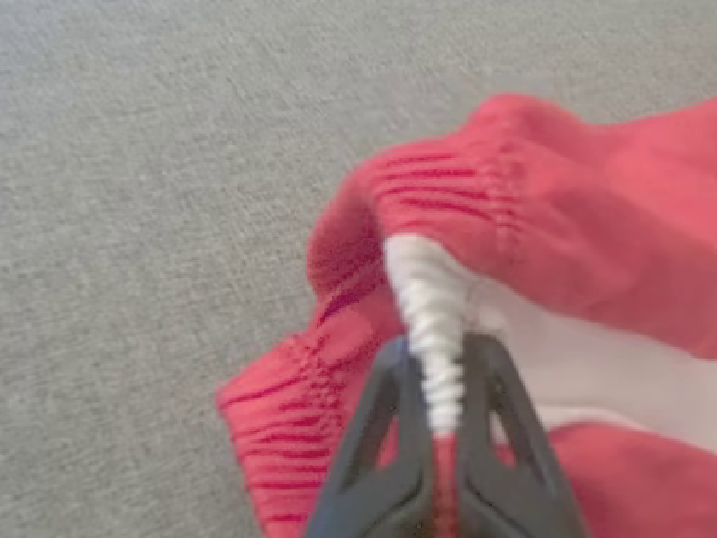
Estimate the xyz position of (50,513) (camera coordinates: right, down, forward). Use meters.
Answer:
(-0.052, 0.041, 0.144)

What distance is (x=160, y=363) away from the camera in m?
0.166

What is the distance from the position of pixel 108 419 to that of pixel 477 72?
15.5 centimetres

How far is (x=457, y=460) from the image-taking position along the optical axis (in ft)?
0.275

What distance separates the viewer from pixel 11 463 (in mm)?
148

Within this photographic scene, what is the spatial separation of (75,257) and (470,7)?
0.546ft

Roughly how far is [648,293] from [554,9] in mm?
193

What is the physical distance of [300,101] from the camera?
22.8 centimetres

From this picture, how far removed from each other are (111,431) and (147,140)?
3.13 inches

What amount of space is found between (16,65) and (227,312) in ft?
0.303

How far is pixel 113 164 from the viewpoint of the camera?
7.85 inches

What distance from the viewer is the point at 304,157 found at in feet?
0.699

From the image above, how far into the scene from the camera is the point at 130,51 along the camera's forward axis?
9.05 inches

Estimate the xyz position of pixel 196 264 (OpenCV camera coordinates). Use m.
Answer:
(-0.034, -0.001, 0.184)

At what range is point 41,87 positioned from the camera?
213mm

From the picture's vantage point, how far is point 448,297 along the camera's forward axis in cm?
10.1

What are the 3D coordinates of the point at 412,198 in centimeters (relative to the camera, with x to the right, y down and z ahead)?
(0.7, -0.9, 10.7)
